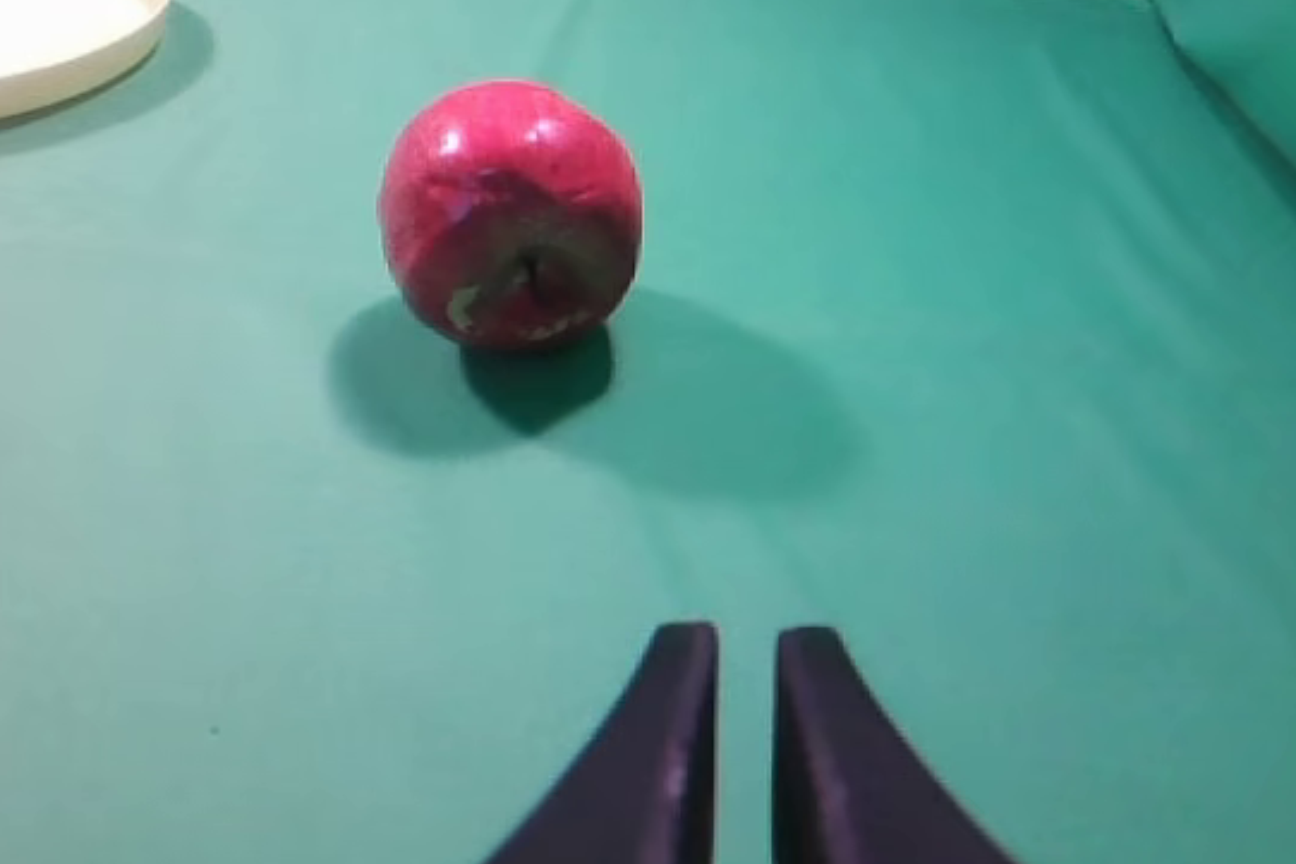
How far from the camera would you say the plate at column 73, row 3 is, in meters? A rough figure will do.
0.54 meters.
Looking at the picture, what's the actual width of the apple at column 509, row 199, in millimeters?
It's about 75 millimeters across.
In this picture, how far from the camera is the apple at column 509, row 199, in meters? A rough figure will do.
The apple at column 509, row 199 sits about 0.32 meters away.
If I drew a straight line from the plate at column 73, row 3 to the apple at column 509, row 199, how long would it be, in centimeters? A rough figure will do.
Roughly 35 centimeters.
